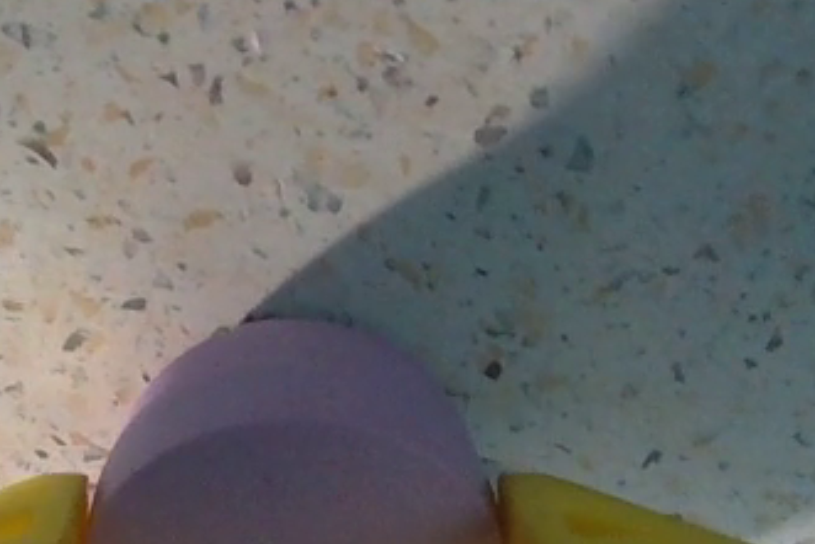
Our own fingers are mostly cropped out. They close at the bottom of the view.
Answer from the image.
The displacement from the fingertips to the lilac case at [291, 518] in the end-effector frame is 0.0 centimetres left, 0.9 centimetres up and 0.8 centimetres back.
